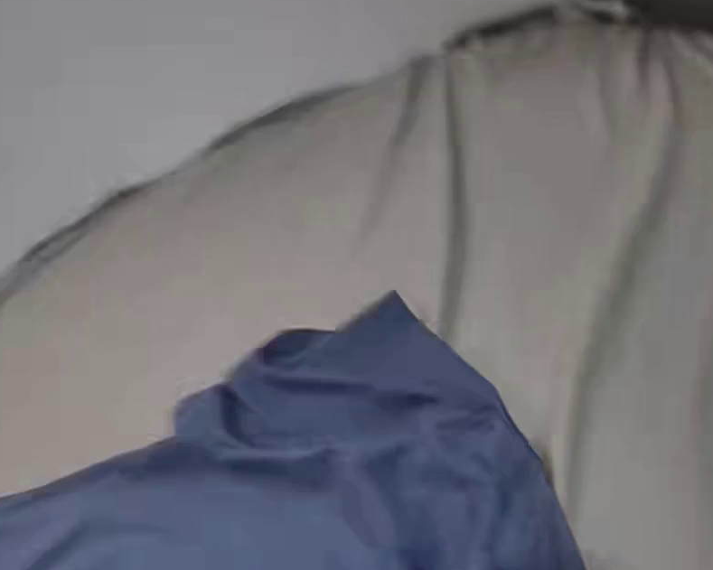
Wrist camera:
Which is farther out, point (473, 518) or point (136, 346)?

It would be point (136, 346).

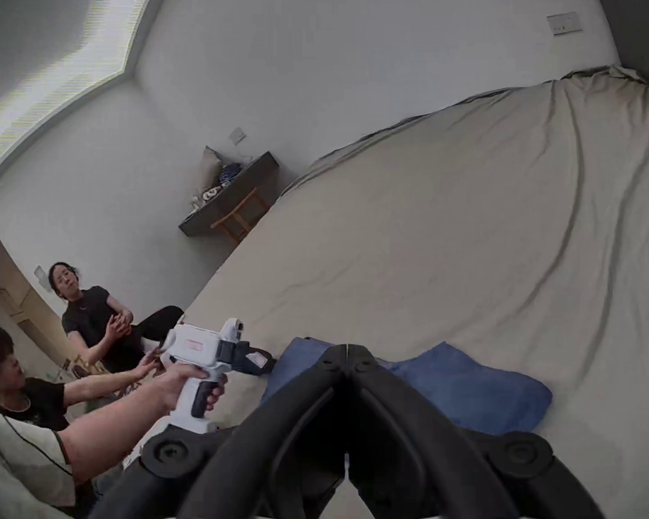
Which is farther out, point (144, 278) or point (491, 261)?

It would be point (144, 278).

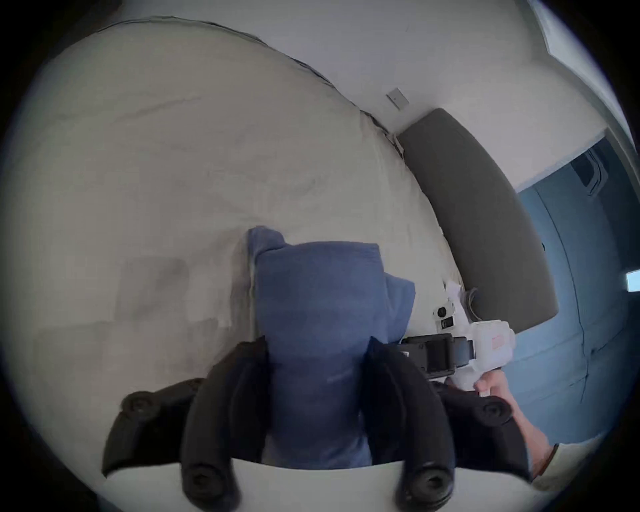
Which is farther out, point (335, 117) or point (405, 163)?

It would be point (405, 163).

